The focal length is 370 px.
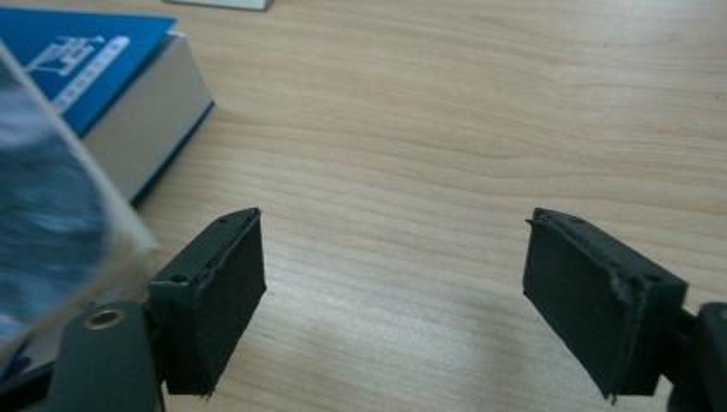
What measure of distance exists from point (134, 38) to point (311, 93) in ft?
0.251

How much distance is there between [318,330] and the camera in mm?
125

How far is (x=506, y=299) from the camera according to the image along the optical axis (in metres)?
0.124

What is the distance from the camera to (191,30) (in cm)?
22.6

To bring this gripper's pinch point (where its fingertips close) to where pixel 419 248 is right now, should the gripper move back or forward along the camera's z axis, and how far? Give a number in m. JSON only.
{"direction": "forward", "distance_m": 0.025}

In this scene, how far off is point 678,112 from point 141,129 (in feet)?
0.732

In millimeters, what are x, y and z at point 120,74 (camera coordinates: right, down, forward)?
(-90, -49, 137)

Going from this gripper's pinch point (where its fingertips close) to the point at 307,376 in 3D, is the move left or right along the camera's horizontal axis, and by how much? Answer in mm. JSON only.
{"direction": "left", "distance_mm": 26}

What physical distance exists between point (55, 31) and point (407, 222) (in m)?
0.169

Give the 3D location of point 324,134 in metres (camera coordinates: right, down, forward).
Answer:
(-0.017, -0.032, 0.170)

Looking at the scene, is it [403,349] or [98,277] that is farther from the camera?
[403,349]

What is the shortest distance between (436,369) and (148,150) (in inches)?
5.48

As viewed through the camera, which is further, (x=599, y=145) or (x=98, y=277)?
(x=599, y=145)

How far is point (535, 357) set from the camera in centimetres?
11.4

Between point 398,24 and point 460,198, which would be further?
point 398,24

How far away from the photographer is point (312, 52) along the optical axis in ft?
0.665

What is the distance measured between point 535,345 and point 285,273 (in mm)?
87

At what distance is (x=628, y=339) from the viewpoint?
0.064m

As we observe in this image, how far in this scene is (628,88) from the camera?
168mm

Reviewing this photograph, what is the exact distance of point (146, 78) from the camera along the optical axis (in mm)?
144

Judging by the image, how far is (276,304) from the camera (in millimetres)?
131

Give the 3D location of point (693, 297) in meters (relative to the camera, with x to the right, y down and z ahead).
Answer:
(0.106, 0.030, 0.119)

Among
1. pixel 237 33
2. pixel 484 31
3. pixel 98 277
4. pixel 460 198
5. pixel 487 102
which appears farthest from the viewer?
pixel 237 33

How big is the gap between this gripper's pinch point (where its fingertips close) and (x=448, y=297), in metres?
0.035

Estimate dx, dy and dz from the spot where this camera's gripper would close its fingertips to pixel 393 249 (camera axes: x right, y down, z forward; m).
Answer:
(0.002, 0.010, 0.025)

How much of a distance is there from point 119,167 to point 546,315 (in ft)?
0.499

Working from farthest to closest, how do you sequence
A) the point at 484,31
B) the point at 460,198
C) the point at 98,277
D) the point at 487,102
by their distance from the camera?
the point at 484,31 → the point at 487,102 → the point at 460,198 → the point at 98,277
